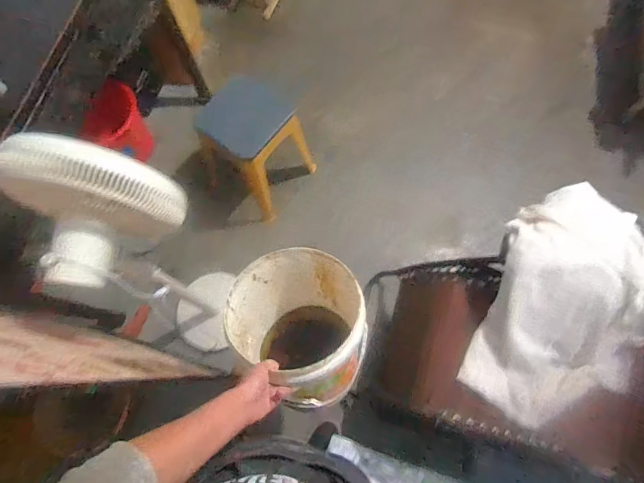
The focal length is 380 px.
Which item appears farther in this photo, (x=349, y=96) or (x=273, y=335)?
(x=349, y=96)

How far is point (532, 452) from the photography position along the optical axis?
4.342ft

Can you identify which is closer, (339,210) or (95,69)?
(95,69)

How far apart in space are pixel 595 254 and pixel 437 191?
0.95 m

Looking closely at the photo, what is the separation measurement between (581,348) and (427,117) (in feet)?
4.27

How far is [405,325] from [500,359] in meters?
0.37

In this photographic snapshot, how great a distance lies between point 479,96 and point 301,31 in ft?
3.62

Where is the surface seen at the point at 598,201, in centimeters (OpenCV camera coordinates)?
(81.6, -11.7, 110.9)

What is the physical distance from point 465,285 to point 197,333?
3.618 feet

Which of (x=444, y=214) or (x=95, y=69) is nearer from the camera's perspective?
(x=95, y=69)

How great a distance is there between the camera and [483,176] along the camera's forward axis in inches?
70.59

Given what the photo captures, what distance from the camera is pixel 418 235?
1.93m

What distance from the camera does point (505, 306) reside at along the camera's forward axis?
3.646 ft

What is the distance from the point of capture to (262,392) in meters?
0.69

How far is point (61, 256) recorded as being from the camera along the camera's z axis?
0.70 metres

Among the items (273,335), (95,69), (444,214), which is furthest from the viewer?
(444,214)

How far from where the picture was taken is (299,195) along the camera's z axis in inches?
78.71

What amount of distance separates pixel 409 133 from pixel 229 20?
1209 mm

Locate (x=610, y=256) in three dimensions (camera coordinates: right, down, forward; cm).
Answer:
(75.9, 4.0, 98.9)

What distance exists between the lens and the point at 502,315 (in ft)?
3.66

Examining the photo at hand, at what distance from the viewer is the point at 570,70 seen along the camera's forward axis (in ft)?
7.02

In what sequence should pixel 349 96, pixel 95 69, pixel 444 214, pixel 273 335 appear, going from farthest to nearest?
pixel 349 96 → pixel 444 214 → pixel 95 69 → pixel 273 335

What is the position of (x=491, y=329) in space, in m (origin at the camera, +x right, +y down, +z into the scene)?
(0.509, 0.265, 1.134)
